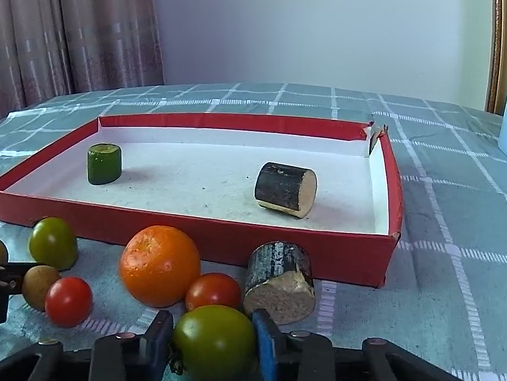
Q: If this photo were rotated 90 degrees counterclockwise, would the bigger green tomato at (x=53, y=243) end up below or above the small green tomato at (x=216, y=340)?
A: Below.
Q: If the image were rotated 180 degrees in its own plane, which side of the bigger green tomato at (x=53, y=243) would the small green tomato at (x=216, y=340) be on, left or right?
A: Left.
Q: Moving the small green tomato at (x=216, y=340) and the bigger green tomato at (x=53, y=243) only sideways so that one eclipses the other as seen from the camera, which gets eclipsed, the bigger green tomato at (x=53, y=243) or the small green tomato at (x=216, y=340)?
A: The bigger green tomato.
Q: For a time-of-flight sensor at the lens, would the bigger green tomato at (x=53, y=243) or the small green tomato at (x=216, y=340) return its echo later? Answer the small green tomato at (x=216, y=340) or the bigger green tomato at (x=53, y=243).
A: The bigger green tomato.
